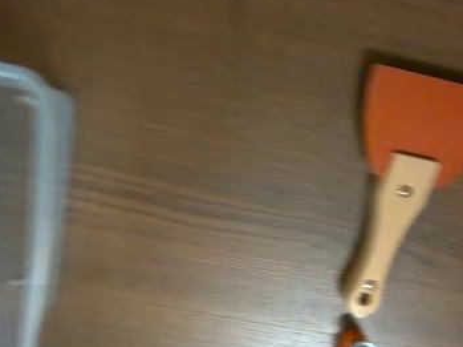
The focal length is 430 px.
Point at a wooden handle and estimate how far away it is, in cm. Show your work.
Position in the image: (405, 185)
Endpoints: (351, 311), (416, 158)
Size in pixels = sqrt((416 - 351)^2 + (311 - 158)^2) = 166 px
Actual size: about 12.4 cm
Distance from the camera = focal length * actual size / size in pixels = 430 * 12.4 / 166 = 32.1 cm
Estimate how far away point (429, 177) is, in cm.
30.5
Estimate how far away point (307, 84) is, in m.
0.30
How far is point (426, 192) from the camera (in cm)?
30.9
